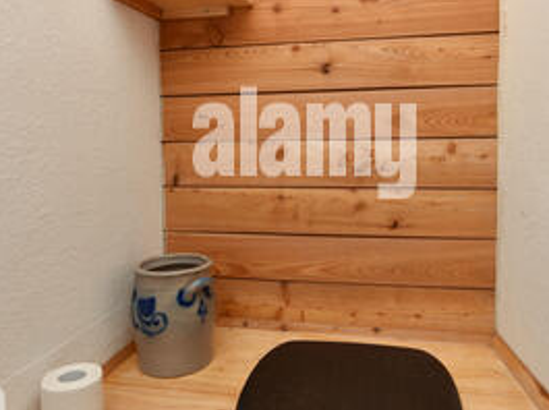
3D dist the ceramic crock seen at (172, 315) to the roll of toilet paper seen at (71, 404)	0.240 m
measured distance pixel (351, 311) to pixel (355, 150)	0.375 m
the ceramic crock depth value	1.071 m
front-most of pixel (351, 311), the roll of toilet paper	the roll of toilet paper
